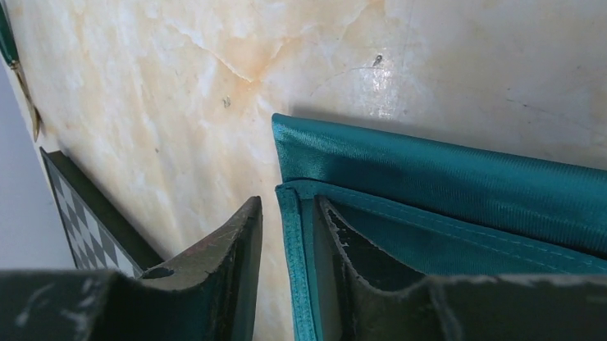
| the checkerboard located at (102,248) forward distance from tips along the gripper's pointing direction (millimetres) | 82 |
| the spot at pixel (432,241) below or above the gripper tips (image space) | below |
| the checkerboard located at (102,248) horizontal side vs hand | left |
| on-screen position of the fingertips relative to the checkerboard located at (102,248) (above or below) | above |
